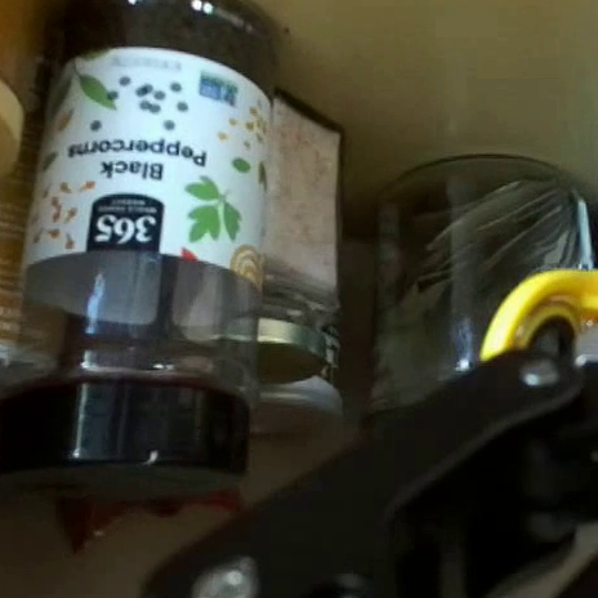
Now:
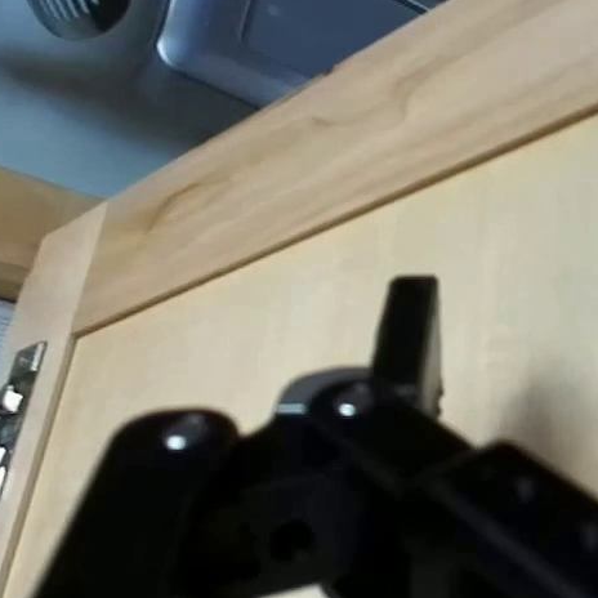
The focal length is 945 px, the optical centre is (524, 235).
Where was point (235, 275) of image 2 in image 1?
out of view
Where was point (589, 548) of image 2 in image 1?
on the gripper
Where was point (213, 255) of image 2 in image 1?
out of view
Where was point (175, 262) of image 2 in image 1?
out of view
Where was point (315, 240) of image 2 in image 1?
out of view
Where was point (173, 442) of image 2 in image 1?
on the gripper
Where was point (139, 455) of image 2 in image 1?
on the gripper
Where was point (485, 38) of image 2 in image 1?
out of view
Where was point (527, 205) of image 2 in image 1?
out of view
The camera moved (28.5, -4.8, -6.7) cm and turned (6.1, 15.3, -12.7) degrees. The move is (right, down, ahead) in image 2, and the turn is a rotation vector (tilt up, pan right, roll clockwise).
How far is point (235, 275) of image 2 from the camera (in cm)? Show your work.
Same point in image 1: out of view, so can't triangulate
Depth ≈ 25.7 cm
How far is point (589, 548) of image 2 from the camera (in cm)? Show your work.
Same point in image 1: it moves with the camera, so can't triangulate
Depth ≈ 8.4 cm
